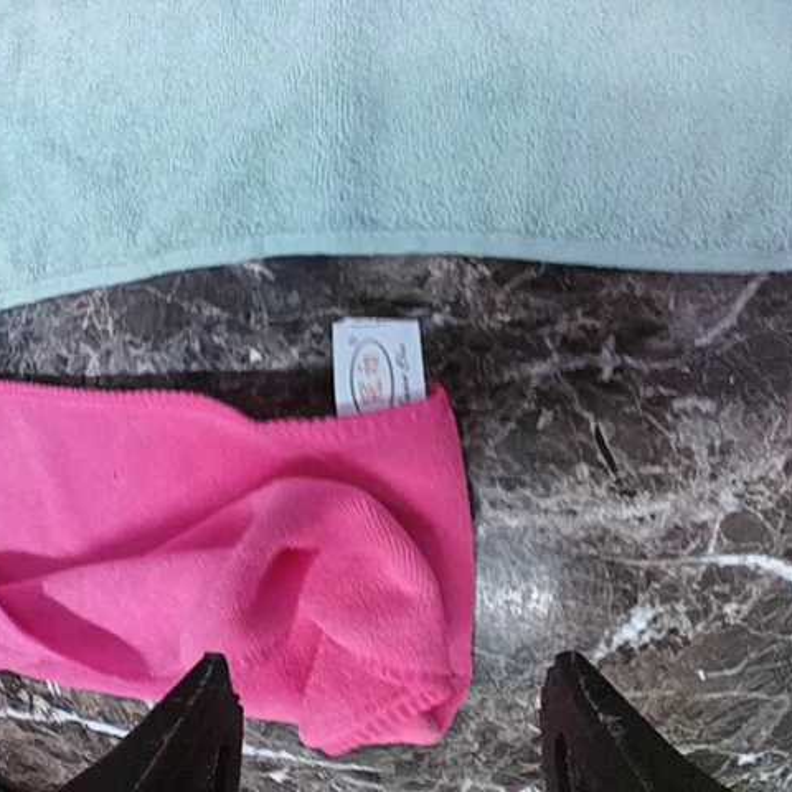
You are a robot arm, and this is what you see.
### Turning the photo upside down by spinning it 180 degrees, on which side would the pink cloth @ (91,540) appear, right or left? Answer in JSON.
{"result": "right"}

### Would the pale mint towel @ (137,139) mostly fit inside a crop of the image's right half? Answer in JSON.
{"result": "no"}

